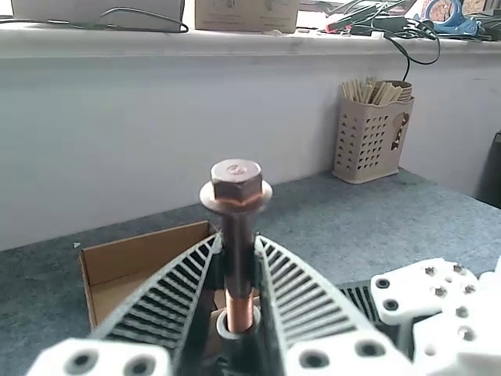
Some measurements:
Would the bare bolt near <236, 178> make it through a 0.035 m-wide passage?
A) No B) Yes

B)

